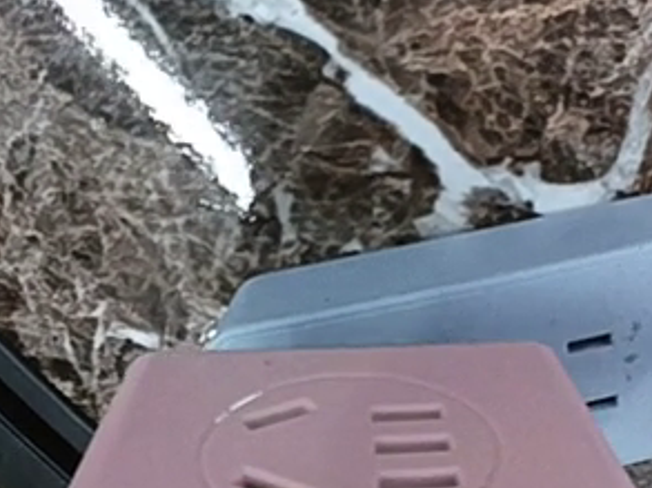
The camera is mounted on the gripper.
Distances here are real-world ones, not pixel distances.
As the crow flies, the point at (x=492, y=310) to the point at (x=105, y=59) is 3 in.
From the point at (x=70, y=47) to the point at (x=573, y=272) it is 4 in.
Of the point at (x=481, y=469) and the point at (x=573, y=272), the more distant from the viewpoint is the point at (x=573, y=272).
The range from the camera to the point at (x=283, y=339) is 5 in.
